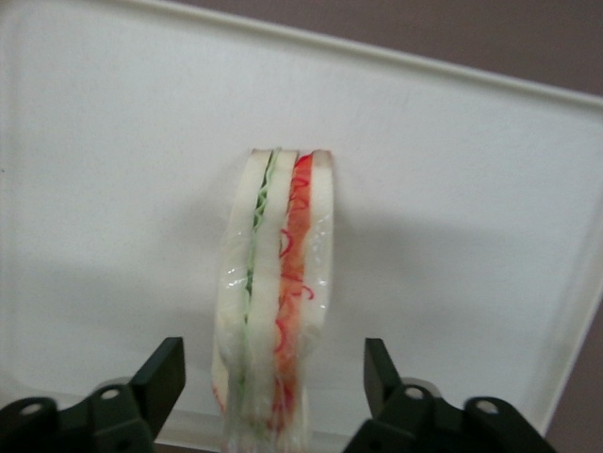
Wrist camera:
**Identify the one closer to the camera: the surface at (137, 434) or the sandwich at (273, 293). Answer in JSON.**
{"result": "surface at (137, 434)"}

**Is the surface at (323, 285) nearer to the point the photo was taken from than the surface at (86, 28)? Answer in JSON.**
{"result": true}

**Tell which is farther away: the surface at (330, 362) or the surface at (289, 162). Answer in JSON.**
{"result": "surface at (330, 362)"}

